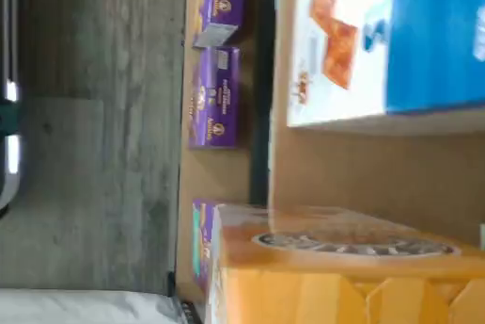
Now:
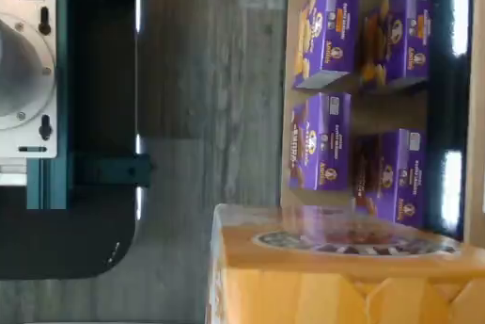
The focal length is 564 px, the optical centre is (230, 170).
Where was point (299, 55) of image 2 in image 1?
[196, 12]
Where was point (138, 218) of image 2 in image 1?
[11, 172]
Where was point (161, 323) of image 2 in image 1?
[58, 289]
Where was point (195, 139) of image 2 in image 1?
[94, 100]
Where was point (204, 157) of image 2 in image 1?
[104, 118]
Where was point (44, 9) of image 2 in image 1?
out of view
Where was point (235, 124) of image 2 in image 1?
[136, 86]
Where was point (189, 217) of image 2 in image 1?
[88, 180]
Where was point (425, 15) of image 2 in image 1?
out of view
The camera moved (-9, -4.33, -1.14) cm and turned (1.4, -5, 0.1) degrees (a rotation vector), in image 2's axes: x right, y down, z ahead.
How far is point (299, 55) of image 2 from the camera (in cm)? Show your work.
In image 1: (196, 12)
Lens distortion: small
Corrected for the turn = (196, 12) rotated by (-1.4, 5, -0.1) degrees = (245, 27)
Shift in x = 245 - 299 = -54 px
Pixels from centre = 245 - 230 = 15 px
Depth = (focal length * move right - pixels from centre * move ahead) / shift = (564 * (-9) - 15 * (-1.14)) / (-54) = (-5076 - (-17.1)) / (-54) = -5058.9 / (-54) = 93.7 cm
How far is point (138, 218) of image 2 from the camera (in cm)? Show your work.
In image 1: (11, 172)
Lens distortion: small
Corrected for the turn = (11, 172) rotated by (-1.4, 5, -0.1) degrees = (66, 186)
Shift in x = 66 - 138 = -72 px
Pixels from centre = 66 - 230 = -164 px
Depth = (focal length * move right - pixels from centre * move ahead) / shift = (564 * (-9) - (-164) * (-1.14)) / (-72) = (-5076 - 186.96) / (-72) = -5262.96 / (-72) = 73.1 cm
